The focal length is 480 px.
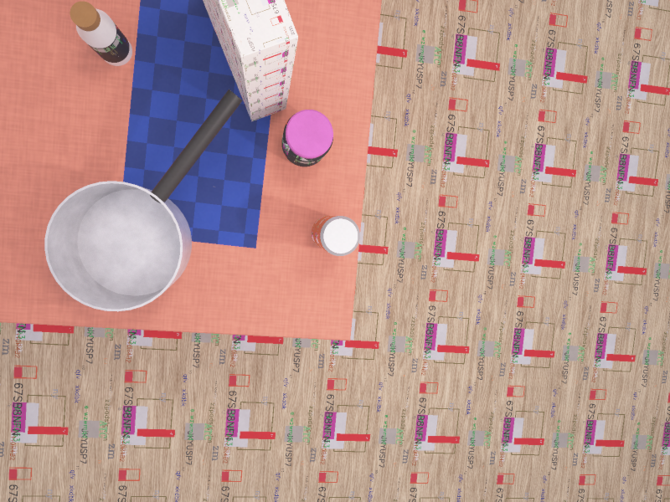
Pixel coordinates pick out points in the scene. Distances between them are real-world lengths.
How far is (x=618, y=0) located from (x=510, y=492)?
156.7cm

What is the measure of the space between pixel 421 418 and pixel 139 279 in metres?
1.05

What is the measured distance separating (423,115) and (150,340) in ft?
3.32

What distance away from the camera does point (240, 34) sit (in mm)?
428

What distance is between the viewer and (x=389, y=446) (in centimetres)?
145.4

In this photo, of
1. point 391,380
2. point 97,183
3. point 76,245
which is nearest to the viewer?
point 97,183

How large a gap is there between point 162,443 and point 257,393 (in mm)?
297

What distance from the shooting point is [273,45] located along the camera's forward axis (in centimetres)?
43.3

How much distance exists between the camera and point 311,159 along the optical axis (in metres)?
0.66

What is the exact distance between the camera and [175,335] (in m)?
1.34

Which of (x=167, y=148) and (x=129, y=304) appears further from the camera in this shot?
(x=167, y=148)

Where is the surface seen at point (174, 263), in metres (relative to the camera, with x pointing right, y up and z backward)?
(-0.242, -0.018, -0.719)

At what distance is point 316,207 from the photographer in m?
0.75

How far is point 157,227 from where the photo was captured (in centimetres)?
71.2

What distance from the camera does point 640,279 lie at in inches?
60.31

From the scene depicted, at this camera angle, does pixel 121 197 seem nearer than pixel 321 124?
No

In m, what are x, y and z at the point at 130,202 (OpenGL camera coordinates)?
(-0.302, 0.071, -0.704)
